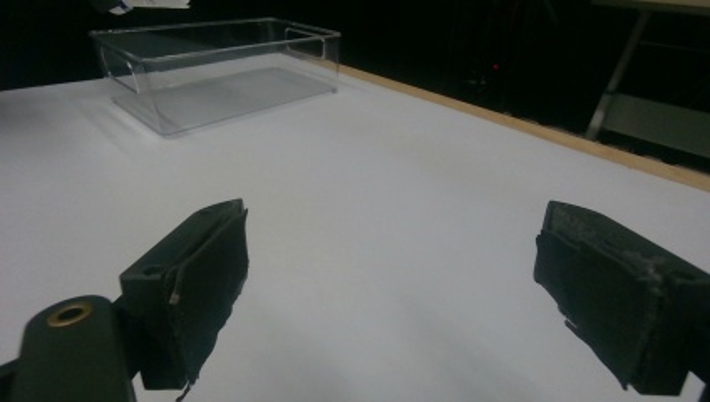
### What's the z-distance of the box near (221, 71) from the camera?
15.1 in from the camera.

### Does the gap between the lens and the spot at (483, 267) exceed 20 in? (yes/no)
no

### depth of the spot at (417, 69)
It's 71.9 in away.

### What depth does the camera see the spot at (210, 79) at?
I'd say 14.9 in.

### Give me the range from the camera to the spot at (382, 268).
The spot at (382, 268) sits about 9.2 in away.

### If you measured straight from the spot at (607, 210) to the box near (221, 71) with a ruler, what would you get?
~15.3 in

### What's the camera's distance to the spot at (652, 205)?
About 12.3 in.

